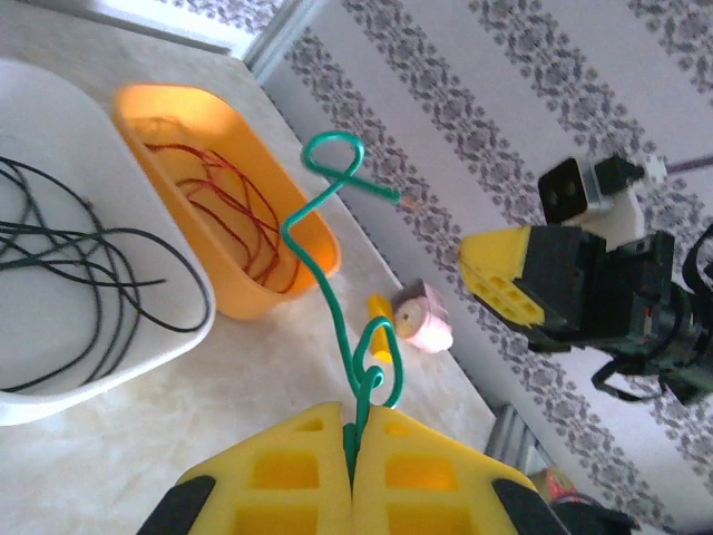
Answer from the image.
range to the spot at (x=86, y=456) = 266 mm
range to the spot at (x=126, y=42) = 526 mm
range to the spot at (x=676, y=493) = 632 mm
range to the spot at (x=518, y=198) = 641 mm
range to the spot at (x=303, y=184) = 640 mm
range to the spot at (x=451, y=33) = 630 mm
depth at the spot at (x=224, y=241) = 452 mm
